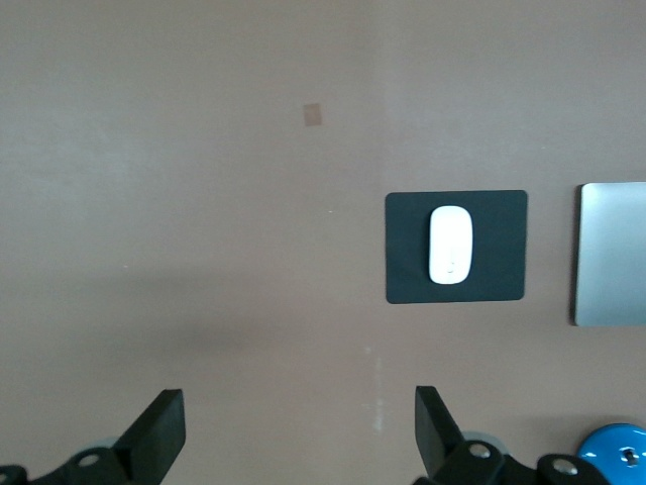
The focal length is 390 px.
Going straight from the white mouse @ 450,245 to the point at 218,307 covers 35.0 cm.
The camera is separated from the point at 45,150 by 53.8 cm.
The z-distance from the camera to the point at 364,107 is 53.6 cm.
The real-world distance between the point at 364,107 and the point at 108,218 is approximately 39.4 cm.
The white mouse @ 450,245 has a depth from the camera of 56.1 cm.
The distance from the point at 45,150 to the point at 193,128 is 20.8 cm.
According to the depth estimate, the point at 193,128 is 53.7 cm from the camera.
